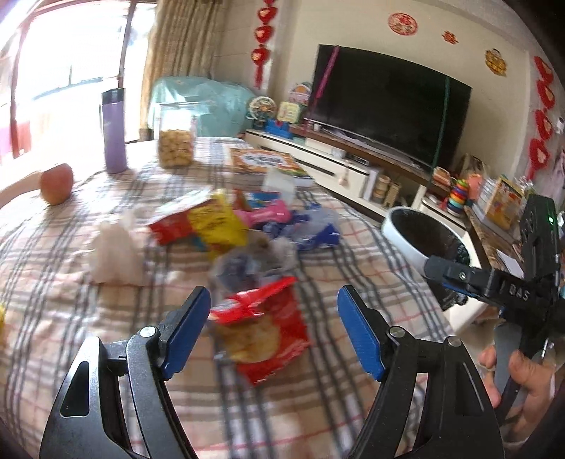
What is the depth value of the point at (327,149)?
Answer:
Roughly 149 cm
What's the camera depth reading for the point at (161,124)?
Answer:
Roughly 38 cm
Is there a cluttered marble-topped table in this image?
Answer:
No
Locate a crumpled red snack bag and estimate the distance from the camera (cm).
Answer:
(263,328), 15 cm
